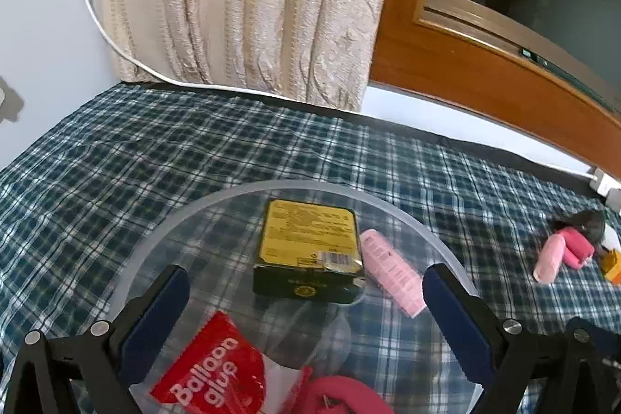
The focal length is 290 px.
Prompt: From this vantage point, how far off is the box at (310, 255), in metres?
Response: 0.168 m

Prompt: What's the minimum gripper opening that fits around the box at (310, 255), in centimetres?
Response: 6.4 cm

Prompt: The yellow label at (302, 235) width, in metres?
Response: 0.061 m

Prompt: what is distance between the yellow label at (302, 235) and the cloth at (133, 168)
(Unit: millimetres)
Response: 203 mm

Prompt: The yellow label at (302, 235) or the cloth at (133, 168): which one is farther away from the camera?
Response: the cloth

